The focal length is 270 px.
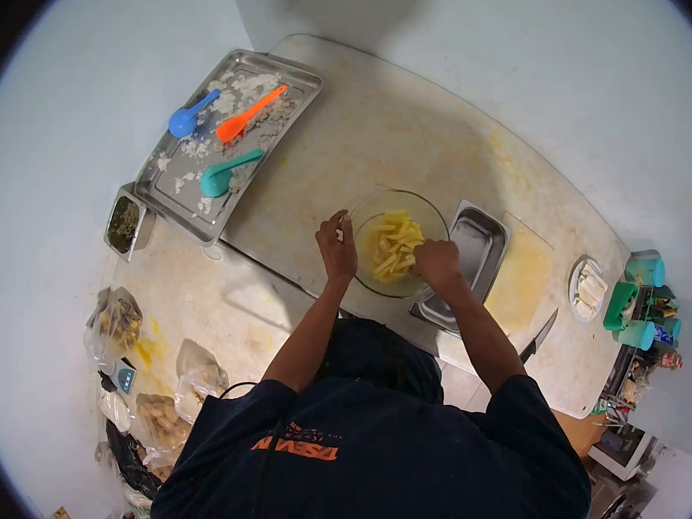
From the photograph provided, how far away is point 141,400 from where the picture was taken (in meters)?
0.61

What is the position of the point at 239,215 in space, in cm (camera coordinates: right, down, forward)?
(-29.4, -12.2, 68.5)

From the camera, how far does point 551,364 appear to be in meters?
0.65

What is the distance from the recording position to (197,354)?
673 millimetres

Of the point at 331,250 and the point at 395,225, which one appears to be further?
the point at 395,225

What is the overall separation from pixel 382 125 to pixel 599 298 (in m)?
0.98

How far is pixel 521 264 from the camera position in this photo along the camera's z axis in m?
0.67

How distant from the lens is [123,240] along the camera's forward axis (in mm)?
642

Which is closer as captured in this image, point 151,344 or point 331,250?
point 331,250

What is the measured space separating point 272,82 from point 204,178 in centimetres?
36.7

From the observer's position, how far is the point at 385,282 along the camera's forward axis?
0.65m

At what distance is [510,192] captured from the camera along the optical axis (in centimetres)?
67.8

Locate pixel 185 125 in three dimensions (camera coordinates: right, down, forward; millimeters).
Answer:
(-495, -411, 632)

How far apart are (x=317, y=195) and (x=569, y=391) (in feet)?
3.64

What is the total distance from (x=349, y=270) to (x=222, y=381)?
50.0cm

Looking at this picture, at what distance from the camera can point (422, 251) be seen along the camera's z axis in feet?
1.62

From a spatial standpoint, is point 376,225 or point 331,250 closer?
point 331,250

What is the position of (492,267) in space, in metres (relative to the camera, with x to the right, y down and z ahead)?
(0.398, 0.018, 0.649)

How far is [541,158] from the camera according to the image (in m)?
0.67

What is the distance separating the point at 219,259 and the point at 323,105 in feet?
1.72

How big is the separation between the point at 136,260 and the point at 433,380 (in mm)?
919
